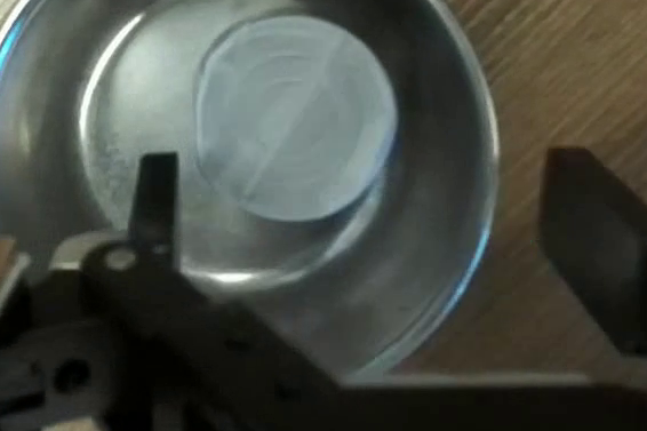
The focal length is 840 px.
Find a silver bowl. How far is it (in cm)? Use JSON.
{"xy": [37, 148], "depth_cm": 21.7}
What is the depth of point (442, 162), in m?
0.206
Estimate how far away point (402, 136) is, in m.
0.219
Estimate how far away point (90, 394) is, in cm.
11.9
